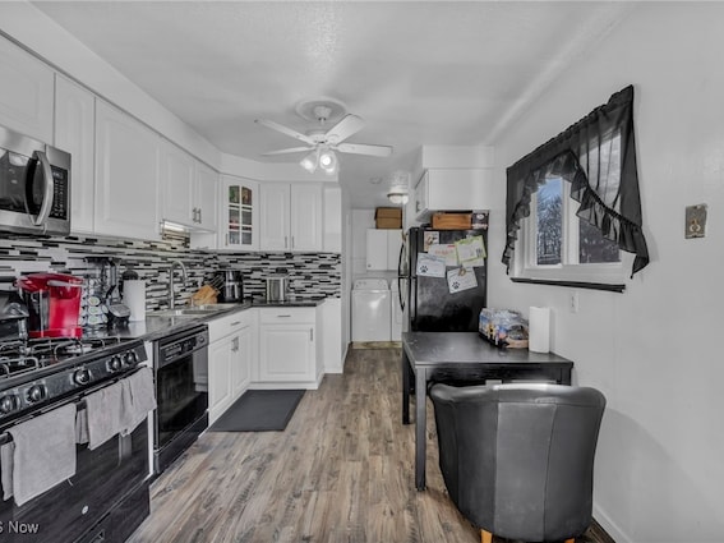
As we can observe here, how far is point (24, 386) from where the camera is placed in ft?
4.03

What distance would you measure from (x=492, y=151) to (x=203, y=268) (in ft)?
10.1

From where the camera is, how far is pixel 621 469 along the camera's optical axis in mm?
1522

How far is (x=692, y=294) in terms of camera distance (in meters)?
1.18

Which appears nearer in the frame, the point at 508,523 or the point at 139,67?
the point at 508,523

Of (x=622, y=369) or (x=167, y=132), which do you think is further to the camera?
(x=167, y=132)

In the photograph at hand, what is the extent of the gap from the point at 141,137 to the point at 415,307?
7.82 ft

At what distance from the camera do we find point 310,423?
2.88 metres

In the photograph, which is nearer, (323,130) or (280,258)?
(323,130)

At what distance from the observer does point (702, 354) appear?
1143mm

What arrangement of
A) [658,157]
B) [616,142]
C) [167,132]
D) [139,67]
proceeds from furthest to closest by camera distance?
[167,132]
[139,67]
[616,142]
[658,157]

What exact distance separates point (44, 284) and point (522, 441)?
2.26 metres

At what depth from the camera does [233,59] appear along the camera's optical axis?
1971 mm

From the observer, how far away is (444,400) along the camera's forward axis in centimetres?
151

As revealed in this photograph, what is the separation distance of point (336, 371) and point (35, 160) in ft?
10.7

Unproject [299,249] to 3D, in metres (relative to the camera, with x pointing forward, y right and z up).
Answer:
(3.96, -0.67, 0.24)

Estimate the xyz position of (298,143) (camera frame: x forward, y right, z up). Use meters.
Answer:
(3.25, -0.56, 1.14)

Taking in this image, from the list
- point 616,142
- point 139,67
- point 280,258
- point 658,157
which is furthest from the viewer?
point 280,258

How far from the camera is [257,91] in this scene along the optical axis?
2.31 meters

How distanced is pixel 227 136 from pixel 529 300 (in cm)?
276

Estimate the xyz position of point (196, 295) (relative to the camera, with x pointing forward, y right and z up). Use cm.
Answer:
(352, -157, -23)

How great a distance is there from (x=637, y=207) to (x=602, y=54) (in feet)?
2.63

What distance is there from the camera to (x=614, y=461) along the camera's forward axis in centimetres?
156
